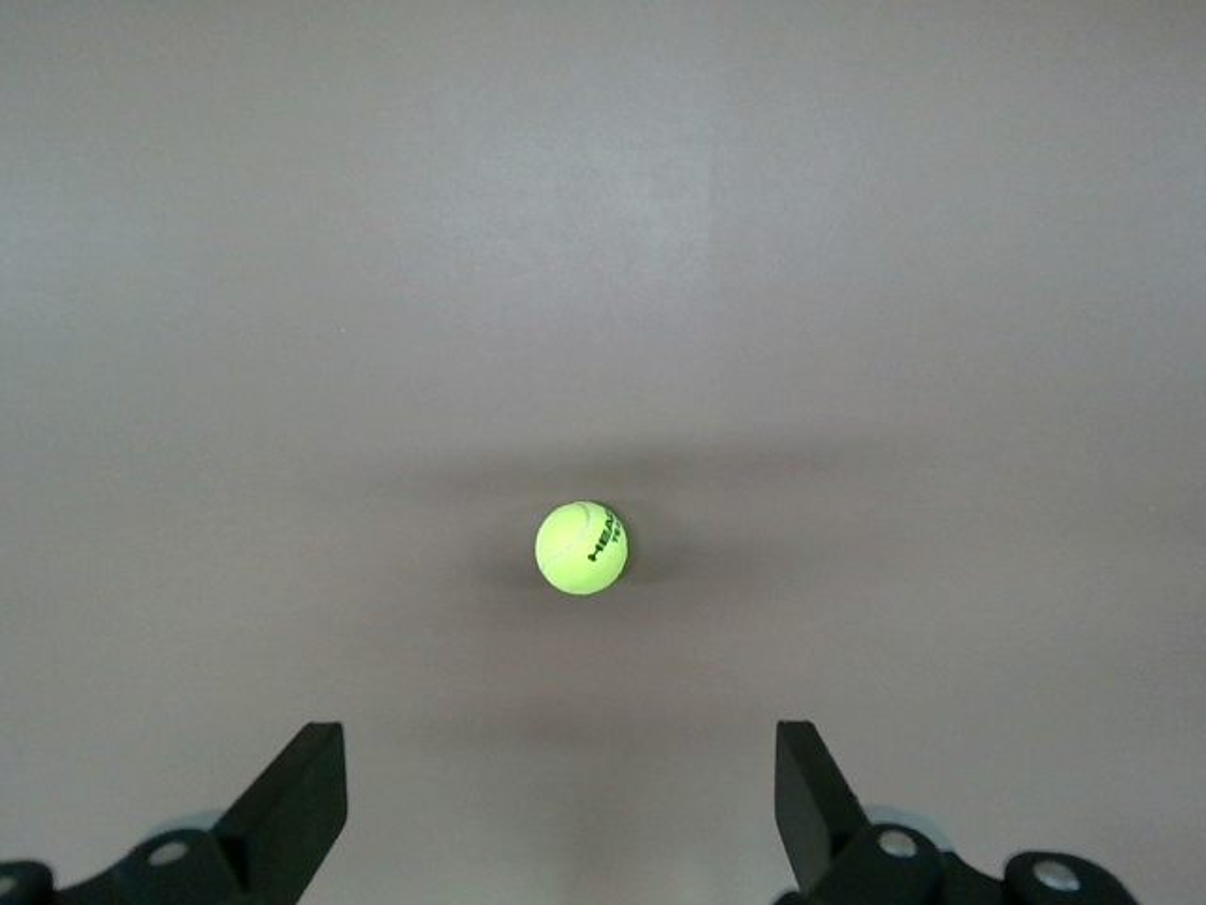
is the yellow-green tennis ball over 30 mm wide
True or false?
True
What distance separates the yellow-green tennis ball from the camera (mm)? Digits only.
476
